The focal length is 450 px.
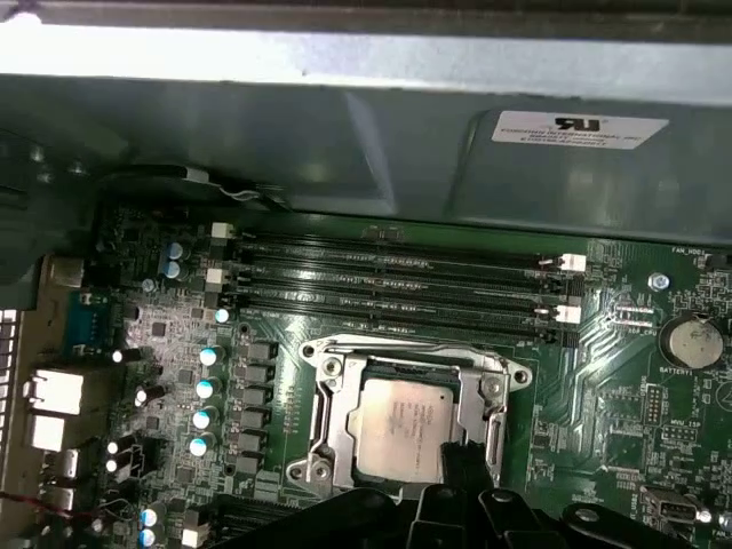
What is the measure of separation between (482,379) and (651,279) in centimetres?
8.2

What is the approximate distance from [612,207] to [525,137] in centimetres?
7.0

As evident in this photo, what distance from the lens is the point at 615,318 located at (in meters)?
0.190

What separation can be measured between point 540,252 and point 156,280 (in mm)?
179

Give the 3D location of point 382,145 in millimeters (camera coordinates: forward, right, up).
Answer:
(113, 5, 34)

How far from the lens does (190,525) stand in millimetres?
193

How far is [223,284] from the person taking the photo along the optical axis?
0.198 metres

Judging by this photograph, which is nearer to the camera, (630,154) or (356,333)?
(630,154)

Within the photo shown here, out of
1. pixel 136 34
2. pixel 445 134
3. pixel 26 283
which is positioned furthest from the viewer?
pixel 26 283

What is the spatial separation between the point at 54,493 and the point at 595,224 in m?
0.262

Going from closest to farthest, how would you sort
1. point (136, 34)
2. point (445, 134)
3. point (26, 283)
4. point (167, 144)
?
point (136, 34)
point (445, 134)
point (167, 144)
point (26, 283)

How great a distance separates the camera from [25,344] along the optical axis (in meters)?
0.190

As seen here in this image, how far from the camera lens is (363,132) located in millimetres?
106

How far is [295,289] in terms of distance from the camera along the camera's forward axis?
0.685 ft

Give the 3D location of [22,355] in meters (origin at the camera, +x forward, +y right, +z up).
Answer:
(0.189, -0.144, -0.030)

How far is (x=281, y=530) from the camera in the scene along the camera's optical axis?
0.312 feet

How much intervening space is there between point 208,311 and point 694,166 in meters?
0.190

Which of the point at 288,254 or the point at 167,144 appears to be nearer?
the point at 167,144

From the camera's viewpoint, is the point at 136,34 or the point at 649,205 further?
the point at 649,205

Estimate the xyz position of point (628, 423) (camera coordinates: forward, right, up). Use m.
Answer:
(0.188, 0.111, -0.059)

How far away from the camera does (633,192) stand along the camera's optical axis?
0.424 ft

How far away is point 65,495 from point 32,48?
21.2 centimetres

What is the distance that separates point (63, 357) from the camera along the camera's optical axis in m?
0.209
